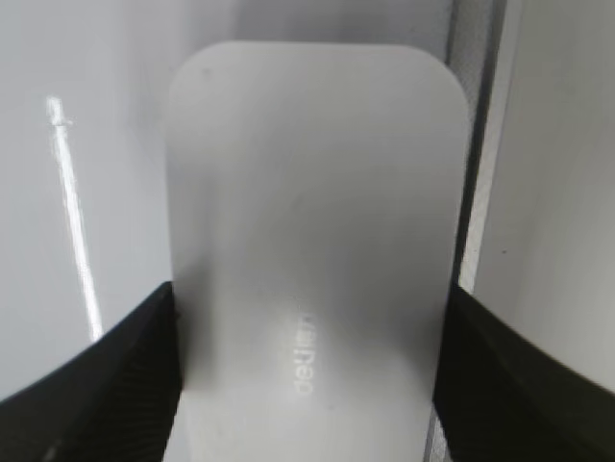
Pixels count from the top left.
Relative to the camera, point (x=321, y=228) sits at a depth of 10.1cm.
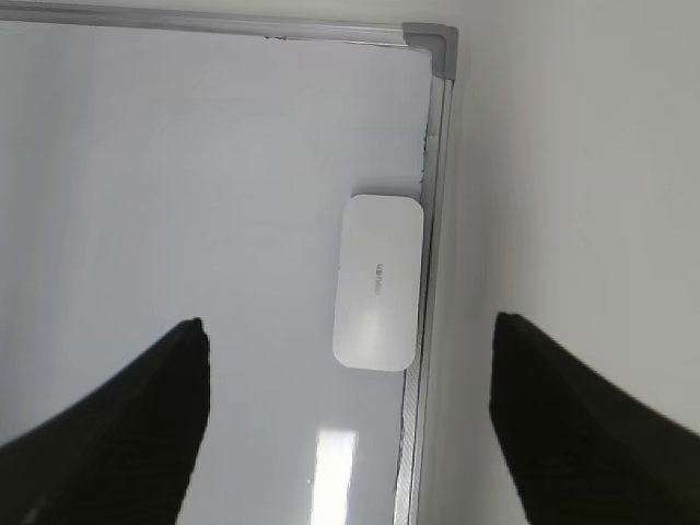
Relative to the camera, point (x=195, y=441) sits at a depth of 11.1cm.
